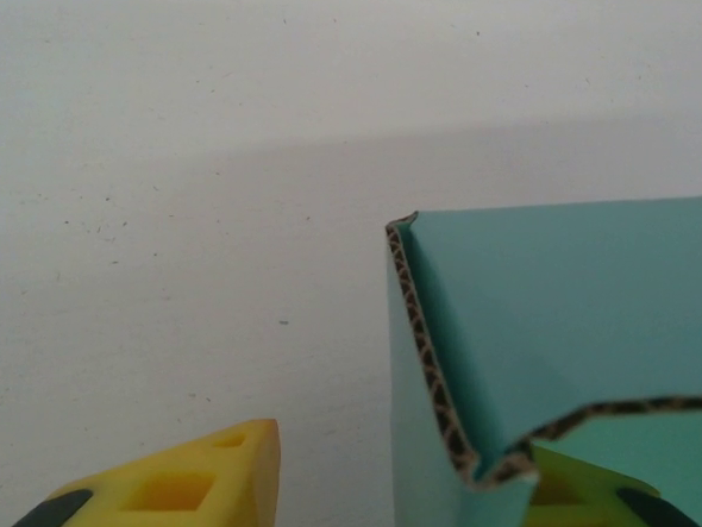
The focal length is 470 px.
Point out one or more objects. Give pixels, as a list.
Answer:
- paper box (553, 306)

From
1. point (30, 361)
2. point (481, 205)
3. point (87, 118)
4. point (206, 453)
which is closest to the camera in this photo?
point (206, 453)

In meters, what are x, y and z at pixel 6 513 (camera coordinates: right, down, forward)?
(-0.077, 0.056, 0.100)

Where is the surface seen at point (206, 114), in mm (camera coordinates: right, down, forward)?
(-47, -48, 151)

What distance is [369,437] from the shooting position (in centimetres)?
12.6

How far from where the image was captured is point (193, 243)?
5.27 inches

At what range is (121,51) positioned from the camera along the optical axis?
151mm

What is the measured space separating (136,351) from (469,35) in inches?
6.92

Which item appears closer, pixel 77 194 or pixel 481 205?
pixel 77 194

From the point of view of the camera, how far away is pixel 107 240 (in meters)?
0.13

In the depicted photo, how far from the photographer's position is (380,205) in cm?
15.4

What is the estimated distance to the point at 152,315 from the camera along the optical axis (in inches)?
4.87

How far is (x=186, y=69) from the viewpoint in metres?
0.15

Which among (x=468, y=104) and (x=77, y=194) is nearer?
(x=77, y=194)

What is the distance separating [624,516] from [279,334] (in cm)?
9.1

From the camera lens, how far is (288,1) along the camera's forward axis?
178 mm

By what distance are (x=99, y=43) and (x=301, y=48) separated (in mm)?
68

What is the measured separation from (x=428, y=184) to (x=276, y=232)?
5.6cm
